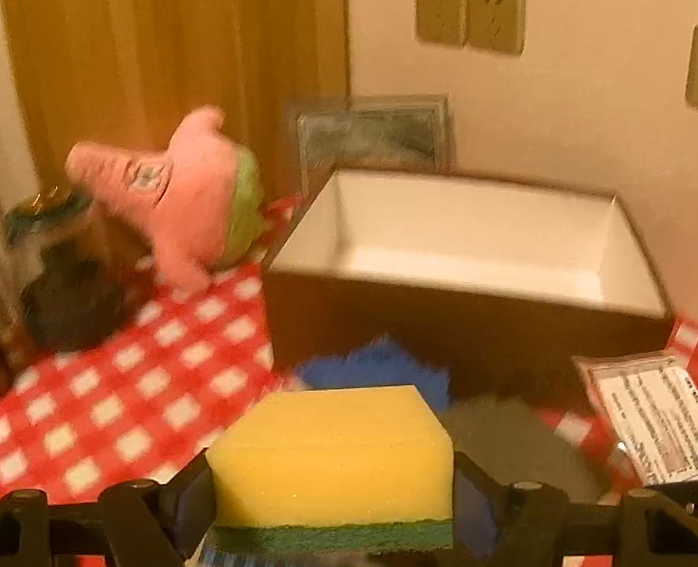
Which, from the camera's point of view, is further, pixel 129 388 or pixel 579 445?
pixel 129 388

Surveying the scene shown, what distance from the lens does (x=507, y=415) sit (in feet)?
1.292

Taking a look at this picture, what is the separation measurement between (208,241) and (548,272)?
40.3cm

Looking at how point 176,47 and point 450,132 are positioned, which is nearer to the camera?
point 176,47

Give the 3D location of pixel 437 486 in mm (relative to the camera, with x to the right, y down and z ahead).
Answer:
(22, 49, 120)

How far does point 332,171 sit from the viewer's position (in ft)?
1.972

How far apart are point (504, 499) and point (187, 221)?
0.519 metres

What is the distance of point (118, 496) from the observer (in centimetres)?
8.9

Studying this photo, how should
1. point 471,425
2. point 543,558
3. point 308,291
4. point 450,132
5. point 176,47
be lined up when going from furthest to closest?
1. point 450,132
2. point 176,47
3. point 308,291
4. point 471,425
5. point 543,558

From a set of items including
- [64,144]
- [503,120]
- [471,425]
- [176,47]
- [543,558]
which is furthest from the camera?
[503,120]

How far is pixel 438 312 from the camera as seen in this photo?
395mm

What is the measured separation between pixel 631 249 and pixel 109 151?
0.570 meters

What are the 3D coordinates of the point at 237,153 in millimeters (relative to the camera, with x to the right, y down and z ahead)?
(-134, -160, 614)

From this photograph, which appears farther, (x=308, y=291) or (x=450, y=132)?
(x=450, y=132)

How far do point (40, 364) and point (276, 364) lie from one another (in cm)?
26.8

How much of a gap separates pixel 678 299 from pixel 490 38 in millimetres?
392

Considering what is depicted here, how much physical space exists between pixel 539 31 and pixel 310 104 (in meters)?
0.302

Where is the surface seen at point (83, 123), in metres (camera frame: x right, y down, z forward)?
(-0.305, -0.193, 0.535)

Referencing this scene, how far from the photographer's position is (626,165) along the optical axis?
1.762ft

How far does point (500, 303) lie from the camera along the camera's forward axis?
37.5 centimetres

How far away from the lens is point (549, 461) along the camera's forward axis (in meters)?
0.358

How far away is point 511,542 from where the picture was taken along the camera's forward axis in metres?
0.074

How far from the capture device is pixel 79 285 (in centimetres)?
49.3
